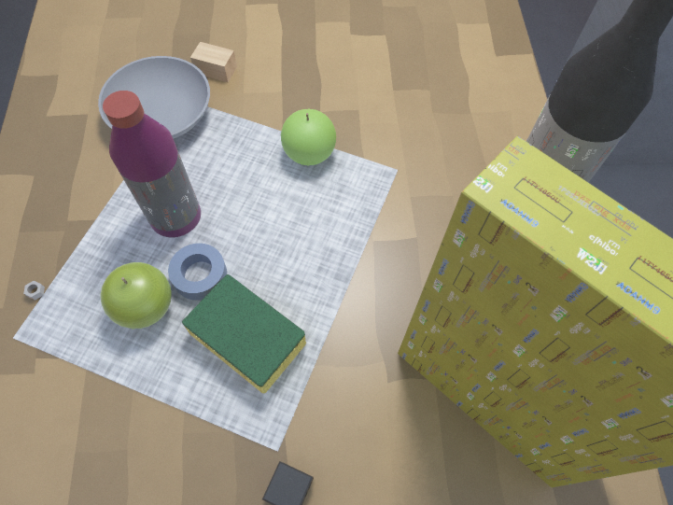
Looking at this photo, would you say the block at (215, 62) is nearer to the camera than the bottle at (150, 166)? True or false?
False.
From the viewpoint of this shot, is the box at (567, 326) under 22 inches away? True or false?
True.
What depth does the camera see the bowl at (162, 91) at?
Somewhere near 27.2 inches.
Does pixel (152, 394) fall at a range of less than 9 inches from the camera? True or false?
False.
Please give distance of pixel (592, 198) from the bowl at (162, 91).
approx 22.4 inches
